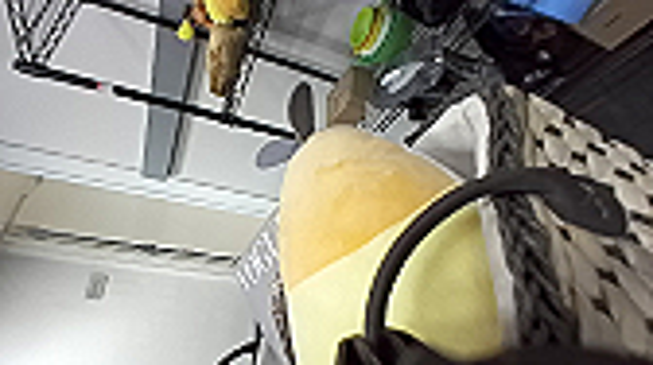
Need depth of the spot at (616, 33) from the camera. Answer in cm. ~67.6 cm
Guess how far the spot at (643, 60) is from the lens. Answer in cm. ~64.3 cm
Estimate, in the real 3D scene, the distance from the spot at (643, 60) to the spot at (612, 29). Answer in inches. ~3.4 in
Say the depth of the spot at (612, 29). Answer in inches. ~26.5 in
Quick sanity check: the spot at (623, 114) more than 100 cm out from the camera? no
